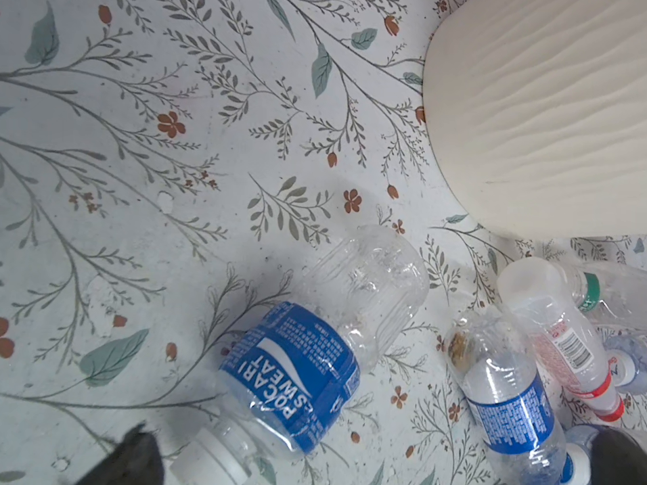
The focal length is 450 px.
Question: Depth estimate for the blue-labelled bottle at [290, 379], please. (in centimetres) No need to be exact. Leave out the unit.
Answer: 23

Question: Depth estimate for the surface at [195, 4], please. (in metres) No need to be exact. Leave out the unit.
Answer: 0.28

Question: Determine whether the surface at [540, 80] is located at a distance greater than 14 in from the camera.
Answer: No.

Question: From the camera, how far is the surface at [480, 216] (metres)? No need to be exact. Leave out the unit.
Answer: 0.38

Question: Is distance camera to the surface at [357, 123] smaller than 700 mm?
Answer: Yes.

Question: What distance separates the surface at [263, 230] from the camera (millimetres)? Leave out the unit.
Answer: 294

